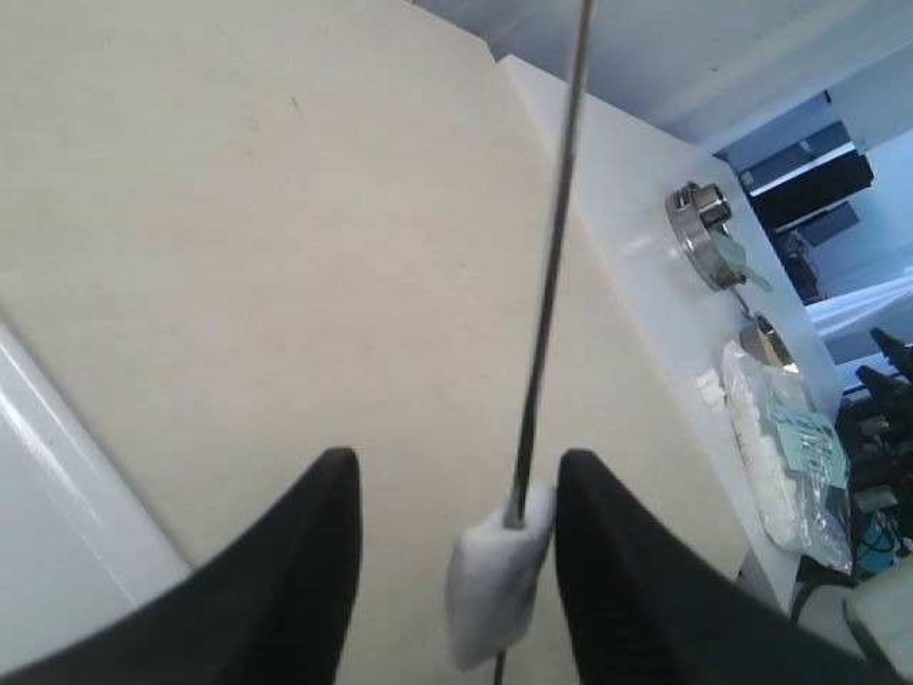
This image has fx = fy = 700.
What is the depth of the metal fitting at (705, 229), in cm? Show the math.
Real size ≈ 19.5 cm
Endpoints: (686, 184), (731, 286)
Apparent size = √((731 - 686)² + (286 - 184)²) = 111 px
Distance from the camera = focal length · real size / apparent size = 700 · 19.5 / 111 = 123.0 cm
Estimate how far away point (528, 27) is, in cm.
110.4
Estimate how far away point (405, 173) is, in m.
0.587
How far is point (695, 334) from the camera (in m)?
1.017
